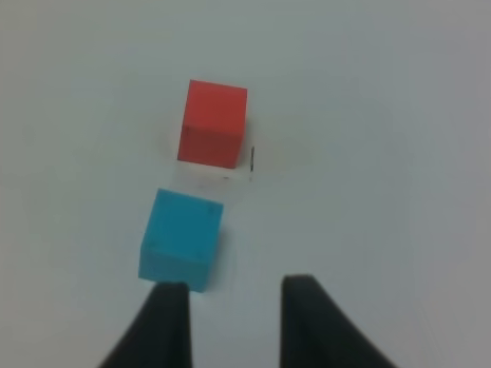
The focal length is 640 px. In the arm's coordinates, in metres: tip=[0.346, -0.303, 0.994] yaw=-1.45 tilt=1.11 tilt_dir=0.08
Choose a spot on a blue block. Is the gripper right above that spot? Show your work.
Blue block: at (181, 238)
Where the gripper would land: below the image
Gap right in the image ≈ 0.006 m
Gap up in the image ≈ 0.141 m
Image right, in the arm's axes = (cos(yaw), sin(yaw)) = (cos(-1.45), sin(-1.45)) = (0.121, -0.993)
Image up, in the arm's axes = (-sin(yaw), cos(yaw)) = (0.993, 0.121)
Move = gap right · image right + gap up · image up = 0.006 · (0.121, -0.993) + 0.141 · (0.993, 0.121) = (0.141, 0.011) m
Goal = tip + move = (0.346, -0.303) + (0.141, 0.011) = (0.487, -0.292) m
Length of the move = √(0.141² + 0.011²) = 0.141 m
Lined up (within 0.02 m)? 0.141 ≥ 0.02, so no
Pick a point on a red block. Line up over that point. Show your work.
Red block: at (213, 123)
Where the gripper would land: below the image
Gap right in the image ≈ 0.025 m
Gap up in the image ≈ 0.222 m
Image right, in the arm's axes = (cos(yaw), sin(yaw)) = (cos(-1.45), sin(-1.45)) = (0.121, -0.993)
Image up, in the arm's axes = (-sin(yaw), cos(yaw)) = (0.993, 0.121)
Move = gap right · image right + gap up · image up = 0.025 · (0.121, -0.993) + 0.222 · (0.993, 0.121) = (0.223, 0.002) m
Goal = tip + move = (0.346, -0.303) + (0.223, 0.002) = (0.569, -0.301) m
Length of the move = √(0.223² + 0.002²) = 0.223 m
Lined up before moving (within 0.02 m)? 0.223 ≥ 0.02, so no
